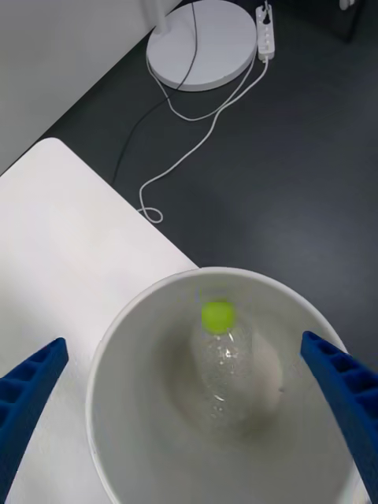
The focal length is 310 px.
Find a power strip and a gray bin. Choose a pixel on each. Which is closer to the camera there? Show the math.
Power strip: pixel (265, 31), depth ≈ 149.6 cm
Gray bin: pixel (134, 409), depth ≈ 30.6 cm
Comparison: 30.6 < 149.6
Closer: gray bin
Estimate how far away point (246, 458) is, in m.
0.33
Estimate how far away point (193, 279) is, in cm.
26.8
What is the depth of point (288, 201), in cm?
125.4
